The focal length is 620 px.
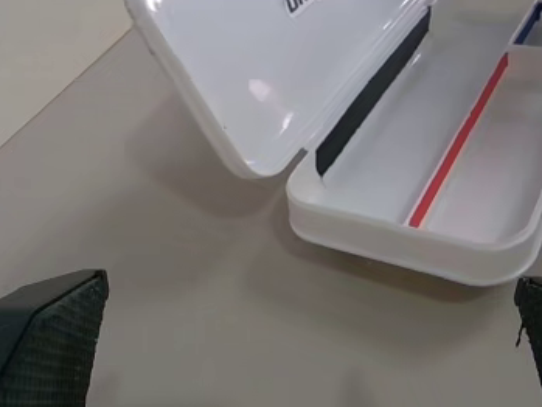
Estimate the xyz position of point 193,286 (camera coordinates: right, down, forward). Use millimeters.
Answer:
(-29, 32, 231)

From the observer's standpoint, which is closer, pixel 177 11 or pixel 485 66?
pixel 177 11

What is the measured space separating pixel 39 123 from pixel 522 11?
0.870 feet

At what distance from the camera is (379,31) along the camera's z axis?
0.953 feet

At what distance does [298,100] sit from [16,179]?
15.4 cm

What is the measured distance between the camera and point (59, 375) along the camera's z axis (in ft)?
0.26

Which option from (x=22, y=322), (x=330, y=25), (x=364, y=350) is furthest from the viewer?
(x=330, y=25)

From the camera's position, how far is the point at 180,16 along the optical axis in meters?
0.21

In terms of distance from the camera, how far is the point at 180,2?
0.688 ft

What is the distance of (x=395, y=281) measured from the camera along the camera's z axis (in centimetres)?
21.8

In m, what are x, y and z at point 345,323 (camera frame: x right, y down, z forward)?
(0.025, 0.041, 0.208)

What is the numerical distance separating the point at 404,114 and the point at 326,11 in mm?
59

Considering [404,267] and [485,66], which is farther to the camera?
[485,66]

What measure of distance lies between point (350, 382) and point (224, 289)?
0.06 m

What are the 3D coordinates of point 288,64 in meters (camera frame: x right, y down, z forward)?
(0.007, -0.053, 0.243)

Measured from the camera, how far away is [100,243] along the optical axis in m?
0.26

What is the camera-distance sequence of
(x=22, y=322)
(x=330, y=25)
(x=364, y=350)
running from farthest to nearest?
(x=330, y=25) > (x=364, y=350) > (x=22, y=322)

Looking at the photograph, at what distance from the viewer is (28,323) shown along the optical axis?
71 mm

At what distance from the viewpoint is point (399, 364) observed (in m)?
0.19

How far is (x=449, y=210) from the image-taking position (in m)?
0.24

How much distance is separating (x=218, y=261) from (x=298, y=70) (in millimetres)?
82

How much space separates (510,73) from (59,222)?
0.22 metres
